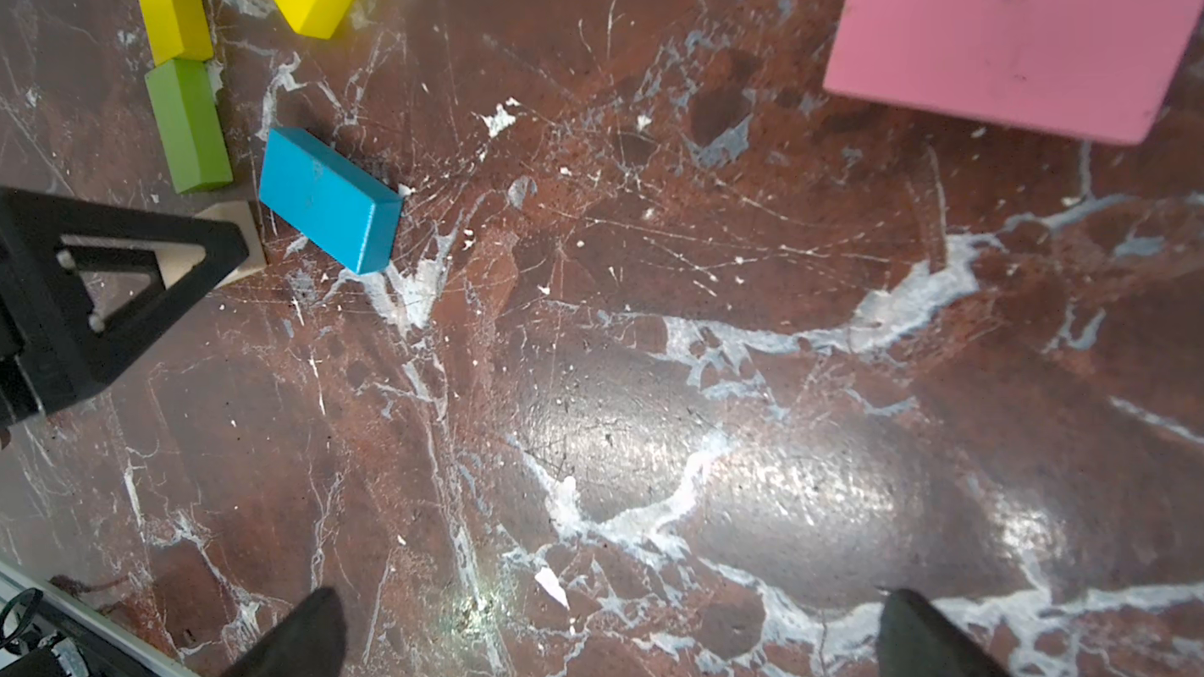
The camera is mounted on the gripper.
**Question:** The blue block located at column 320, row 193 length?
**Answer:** Roughly 6cm.

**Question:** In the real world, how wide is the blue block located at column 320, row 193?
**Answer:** Roughly 3cm.

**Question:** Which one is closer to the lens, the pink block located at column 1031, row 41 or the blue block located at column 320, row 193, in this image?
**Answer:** The pink block.

